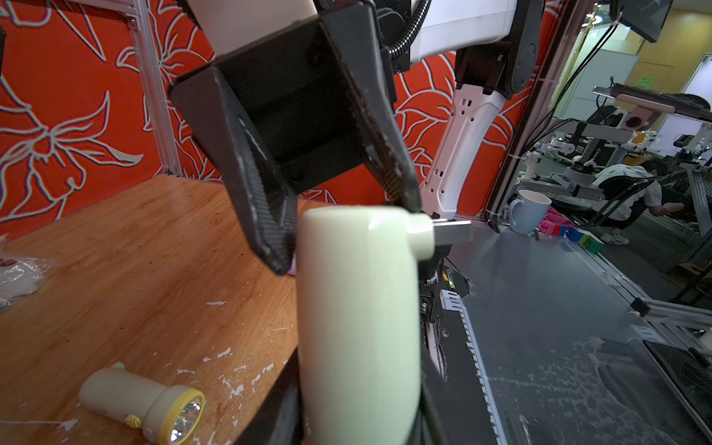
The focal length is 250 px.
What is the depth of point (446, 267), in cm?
55.0
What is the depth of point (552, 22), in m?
0.549
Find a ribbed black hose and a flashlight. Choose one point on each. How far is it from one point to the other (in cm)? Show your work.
Ribbed black hose: pixel (414, 25), depth: about 20.8 cm
Flashlight: pixel (157, 408), depth: about 24.4 cm
Offset across the image: about 40.7 cm
Depth offset = 24.4 - 20.8 = 3.6 cm
Total distance = sqrt(offset across the image^2 + depth offset^2) = sqrt(40.7^2 + 3.6^2) = 40.9 cm
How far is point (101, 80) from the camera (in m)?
0.593
